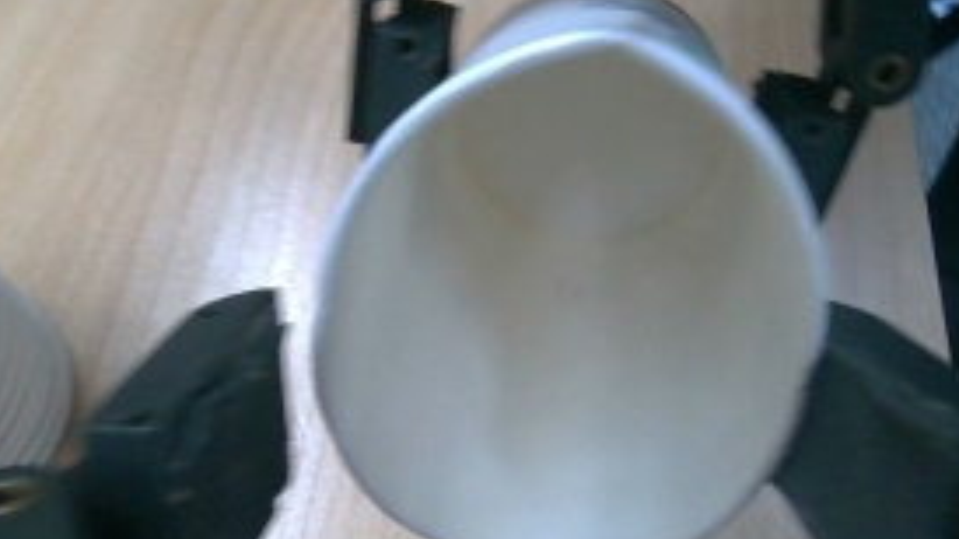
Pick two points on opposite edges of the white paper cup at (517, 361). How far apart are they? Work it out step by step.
Real size ≈ 6.5 cm
Endpoints: (376, 498), (765, 124)
Size in pixels = √((765 - 376)² + (498 - 124)²) = 540 px
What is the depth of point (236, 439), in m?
0.08
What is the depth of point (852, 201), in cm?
23.1
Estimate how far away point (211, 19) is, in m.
0.25
